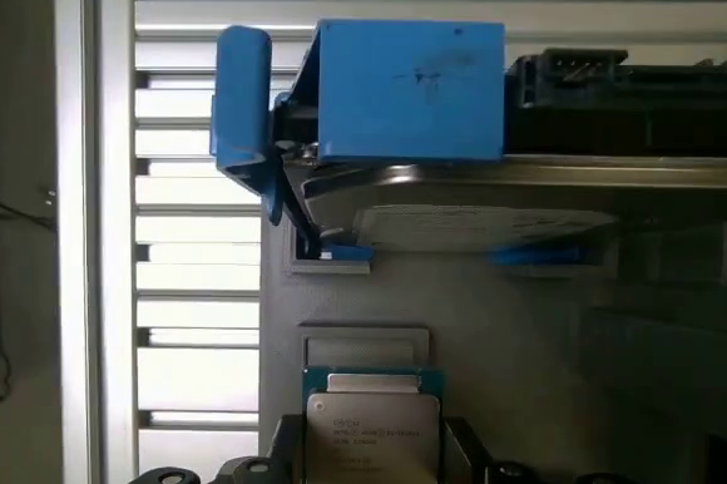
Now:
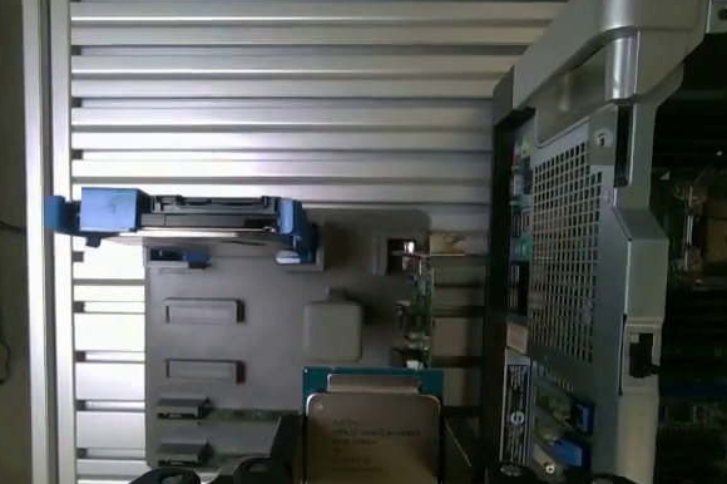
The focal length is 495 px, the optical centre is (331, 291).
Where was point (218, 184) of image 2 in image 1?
hidden
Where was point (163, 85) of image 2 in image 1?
out of view
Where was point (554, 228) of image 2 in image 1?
out of view
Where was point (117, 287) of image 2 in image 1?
[211, 305]
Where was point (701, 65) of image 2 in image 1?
out of view
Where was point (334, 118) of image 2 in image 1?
[583, 20]
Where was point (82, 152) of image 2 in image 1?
[152, 77]
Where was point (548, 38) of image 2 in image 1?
out of view
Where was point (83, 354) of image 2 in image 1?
[152, 414]
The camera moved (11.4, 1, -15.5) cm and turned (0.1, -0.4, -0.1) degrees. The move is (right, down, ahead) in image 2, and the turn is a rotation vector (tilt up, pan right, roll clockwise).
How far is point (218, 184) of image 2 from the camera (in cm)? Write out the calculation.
Same point in image 1: hidden, so can't triangulate
Depth ≈ 38.1 cm
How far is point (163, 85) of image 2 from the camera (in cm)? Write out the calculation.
Same point in image 1: out of view, so can't triangulate
Depth ≈ 37.9 cm
